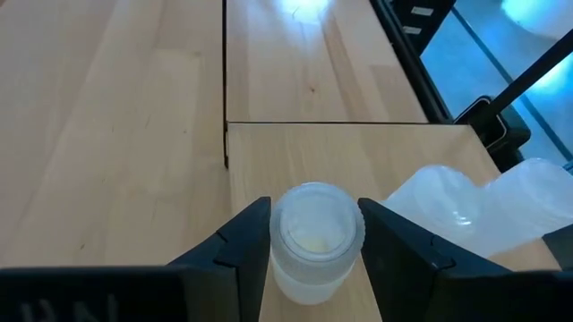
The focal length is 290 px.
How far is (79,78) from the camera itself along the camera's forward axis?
249 millimetres

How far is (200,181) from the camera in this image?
0.711ft

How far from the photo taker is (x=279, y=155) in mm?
186

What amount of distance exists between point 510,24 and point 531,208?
3.166 m

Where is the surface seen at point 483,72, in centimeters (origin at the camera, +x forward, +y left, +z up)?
(193.4, -130.7, 61.1)

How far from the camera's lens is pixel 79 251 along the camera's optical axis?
0.175m

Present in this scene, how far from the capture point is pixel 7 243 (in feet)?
0.558

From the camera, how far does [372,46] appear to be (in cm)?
36.8

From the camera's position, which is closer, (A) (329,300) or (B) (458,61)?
(A) (329,300)

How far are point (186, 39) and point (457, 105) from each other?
1756 millimetres

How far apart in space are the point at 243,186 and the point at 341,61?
0.230 m

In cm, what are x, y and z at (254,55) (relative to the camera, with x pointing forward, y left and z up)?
(31.2, 3.7, 11.7)

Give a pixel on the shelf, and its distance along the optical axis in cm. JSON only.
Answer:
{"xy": [376, 153], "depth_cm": 20.2}

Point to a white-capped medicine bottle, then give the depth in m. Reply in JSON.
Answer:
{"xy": [312, 237], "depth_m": 0.095}

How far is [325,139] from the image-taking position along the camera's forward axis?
0.659 ft

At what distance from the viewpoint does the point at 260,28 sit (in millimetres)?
343

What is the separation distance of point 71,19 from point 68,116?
135mm

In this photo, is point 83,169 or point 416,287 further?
point 83,169

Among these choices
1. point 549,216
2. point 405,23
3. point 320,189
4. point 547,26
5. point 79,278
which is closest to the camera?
point 79,278
